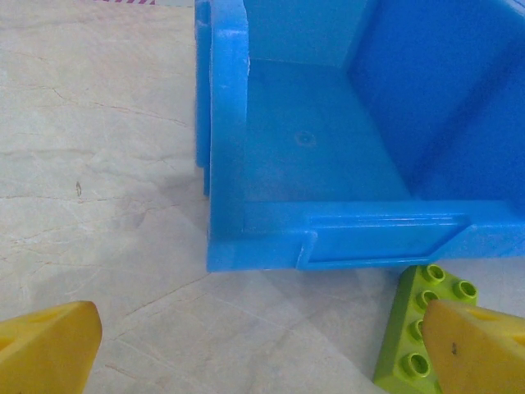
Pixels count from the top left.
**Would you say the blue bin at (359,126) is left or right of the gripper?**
Right.

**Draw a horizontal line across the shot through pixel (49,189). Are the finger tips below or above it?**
Below.

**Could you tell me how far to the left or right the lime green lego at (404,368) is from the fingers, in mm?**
59 millimeters right.

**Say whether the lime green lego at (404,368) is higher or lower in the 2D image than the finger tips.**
Lower.

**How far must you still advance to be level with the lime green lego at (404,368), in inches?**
0.7 inches.

